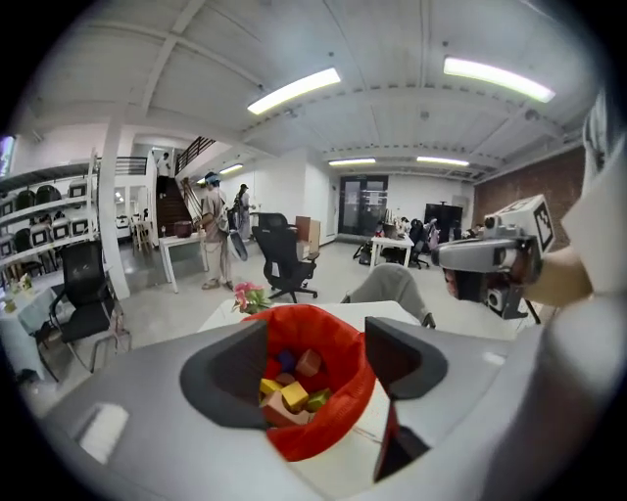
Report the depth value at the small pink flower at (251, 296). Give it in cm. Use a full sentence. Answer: In this image, the depth of the small pink flower at (251, 296) is roughly 36.2 centimeters.
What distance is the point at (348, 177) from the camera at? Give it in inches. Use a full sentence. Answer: The distance from the camera to the point at (348, 177) is 210.3 inches.
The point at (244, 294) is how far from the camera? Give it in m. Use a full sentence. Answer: Relative to the camera, the point at (244, 294) sits at a depth of 0.365 meters.
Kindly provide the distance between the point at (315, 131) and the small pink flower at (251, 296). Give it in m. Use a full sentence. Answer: The segment joining the point at (315, 131) and the small pink flower at (251, 296) has a length of 3.438 meters.
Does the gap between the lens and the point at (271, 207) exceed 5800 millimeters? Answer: no
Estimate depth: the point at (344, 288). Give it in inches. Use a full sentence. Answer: The point at (344, 288) appears at a camera distance of 89.1 inches.
